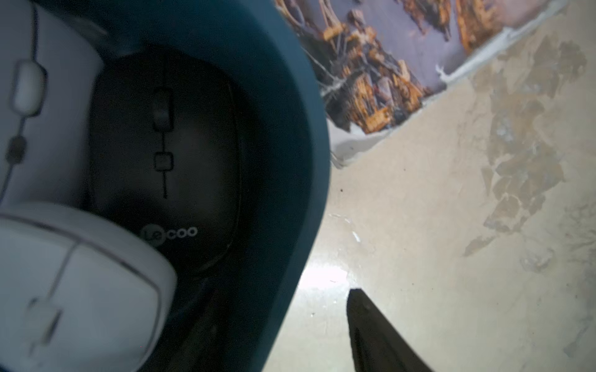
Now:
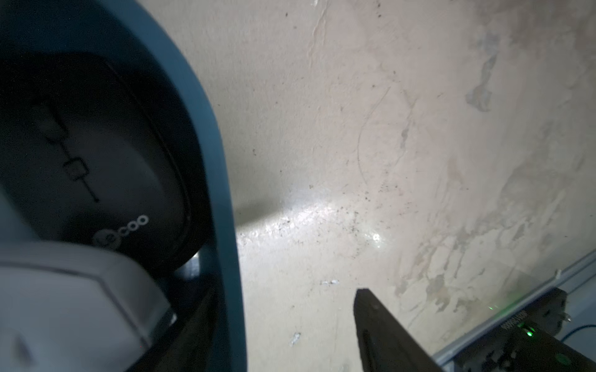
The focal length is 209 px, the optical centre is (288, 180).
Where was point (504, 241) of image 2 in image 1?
out of view
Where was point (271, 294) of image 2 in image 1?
out of view
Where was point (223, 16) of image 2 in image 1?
[468, 305]
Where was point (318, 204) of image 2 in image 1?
out of view
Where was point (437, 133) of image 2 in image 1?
[531, 361]
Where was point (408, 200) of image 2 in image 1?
out of view
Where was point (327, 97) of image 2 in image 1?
[489, 340]
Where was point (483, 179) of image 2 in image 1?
out of view
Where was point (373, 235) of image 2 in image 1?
out of view
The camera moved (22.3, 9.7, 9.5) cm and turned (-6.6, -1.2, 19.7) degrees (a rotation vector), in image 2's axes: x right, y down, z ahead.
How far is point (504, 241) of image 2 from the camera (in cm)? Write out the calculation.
In image 1: out of view, so can't triangulate
Estimated depth ≈ 22.6 cm
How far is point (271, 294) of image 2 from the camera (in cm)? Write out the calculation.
In image 1: out of view, so can't triangulate
Estimated depth ≈ 14.4 cm
